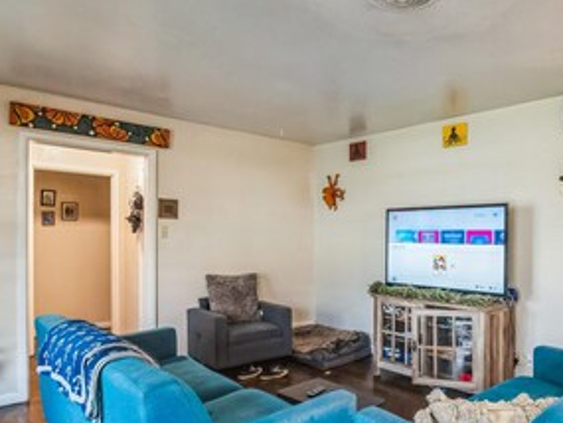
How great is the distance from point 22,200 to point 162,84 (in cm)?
146

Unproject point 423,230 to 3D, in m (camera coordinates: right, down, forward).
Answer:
(1.39, 0.19, 4.14)

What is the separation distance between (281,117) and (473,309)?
2.51 meters

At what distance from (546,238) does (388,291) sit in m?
1.50

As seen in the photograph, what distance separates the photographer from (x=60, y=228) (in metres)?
6.47

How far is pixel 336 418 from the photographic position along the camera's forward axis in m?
1.92

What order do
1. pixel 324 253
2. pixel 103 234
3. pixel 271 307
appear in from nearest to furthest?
pixel 271 307, pixel 324 253, pixel 103 234

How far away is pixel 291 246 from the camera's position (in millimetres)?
5570

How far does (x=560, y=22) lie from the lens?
218 cm

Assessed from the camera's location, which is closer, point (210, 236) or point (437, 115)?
point (437, 115)

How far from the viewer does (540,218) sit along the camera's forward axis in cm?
338

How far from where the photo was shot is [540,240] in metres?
3.38

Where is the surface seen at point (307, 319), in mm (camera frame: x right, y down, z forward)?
(388, 1369, 5663)

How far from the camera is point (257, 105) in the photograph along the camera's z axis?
4.16m

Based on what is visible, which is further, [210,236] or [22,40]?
[210,236]

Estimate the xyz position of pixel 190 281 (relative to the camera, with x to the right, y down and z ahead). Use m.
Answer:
(-0.83, 0.73, 4.85)

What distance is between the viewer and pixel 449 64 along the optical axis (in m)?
2.86

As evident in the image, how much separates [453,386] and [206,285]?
2678mm

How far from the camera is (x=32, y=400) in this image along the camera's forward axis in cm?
401

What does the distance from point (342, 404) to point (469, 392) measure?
6.45ft

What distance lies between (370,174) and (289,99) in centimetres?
152

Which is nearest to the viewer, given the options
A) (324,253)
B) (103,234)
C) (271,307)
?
(271,307)

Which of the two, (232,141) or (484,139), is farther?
(232,141)
